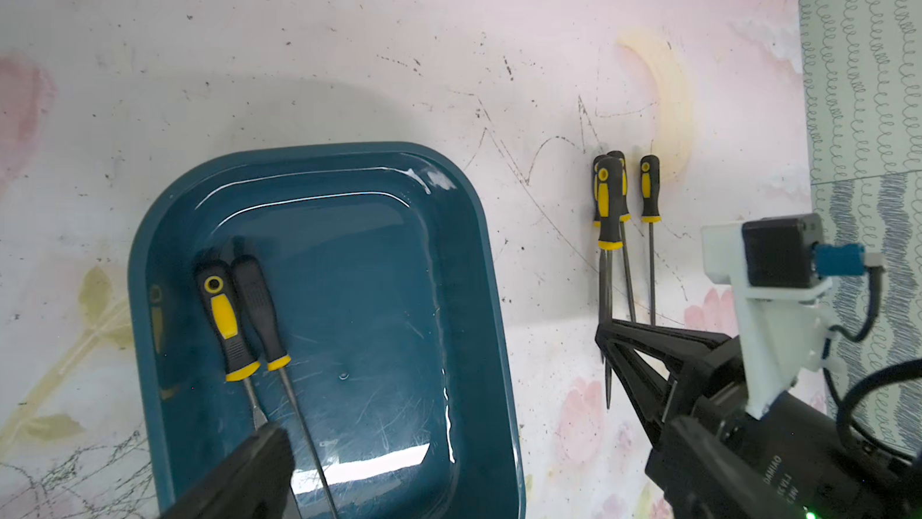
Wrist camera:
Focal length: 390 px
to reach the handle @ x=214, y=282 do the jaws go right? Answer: no
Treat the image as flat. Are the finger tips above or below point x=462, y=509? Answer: above
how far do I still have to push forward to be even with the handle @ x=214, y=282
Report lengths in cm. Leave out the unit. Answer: 11.1
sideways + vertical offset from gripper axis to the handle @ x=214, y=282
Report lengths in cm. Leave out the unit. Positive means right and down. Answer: [-14.0, 3.4]
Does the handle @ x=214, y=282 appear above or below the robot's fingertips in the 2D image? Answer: above
